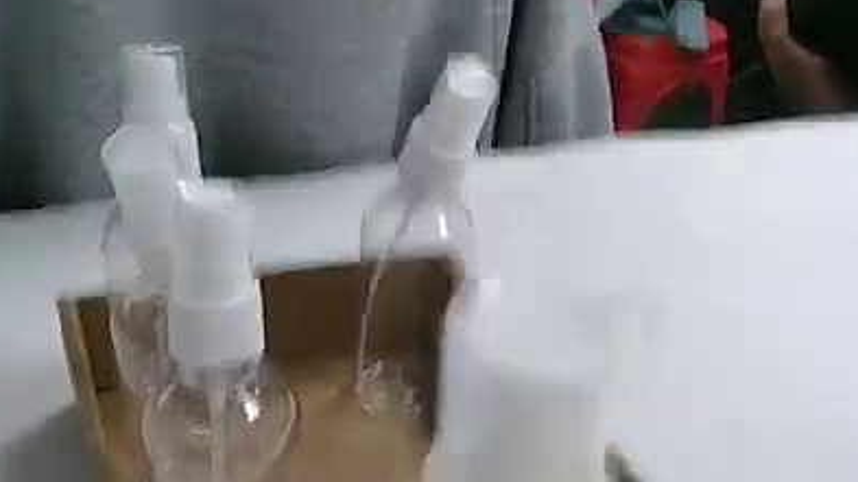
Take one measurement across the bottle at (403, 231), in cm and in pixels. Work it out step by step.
Actual size ≈ 4.1 cm
Endpoints: (361, 225), (473, 241)
Apparent size = √((473 - 361)² + (241 - 225)²) = 113 px
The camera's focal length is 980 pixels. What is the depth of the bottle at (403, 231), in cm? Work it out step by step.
Distance = focal length · actual size / apparent size = 980 · 4.1 / 113 = 35.6 cm
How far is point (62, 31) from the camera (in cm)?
44.5
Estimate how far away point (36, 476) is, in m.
0.346
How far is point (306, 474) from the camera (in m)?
0.353
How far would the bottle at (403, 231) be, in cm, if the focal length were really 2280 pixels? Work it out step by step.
Distance = focal length · actual size / apparent size = 2280 · 4.1 / 113 = 82.7 cm
